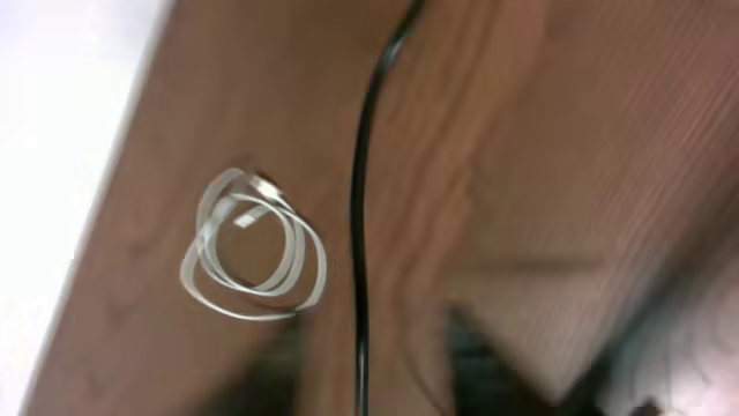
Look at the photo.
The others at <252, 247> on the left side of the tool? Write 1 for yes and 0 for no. 1
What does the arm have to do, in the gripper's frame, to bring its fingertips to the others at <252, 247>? left: 10.6 cm, then down: 10.7 cm, then forward: 22.5 cm
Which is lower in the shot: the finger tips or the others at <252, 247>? the finger tips
